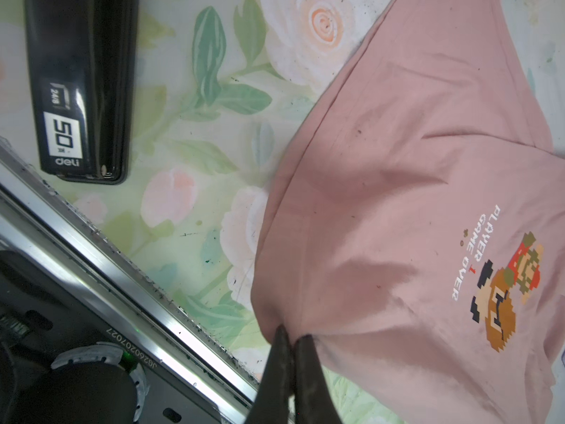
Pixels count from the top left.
> Relative to the camera, is point (464,302) farther off than the black Deli stapler seen at (80,92)?
Yes.
> Which one is deeper in the image, point (183,116) or point (304,130)? Answer in a sentence.
It's point (304,130).
> hey which is further back, point (239,68) or point (435,22)
Answer in a sentence.
The farther one is point (435,22).
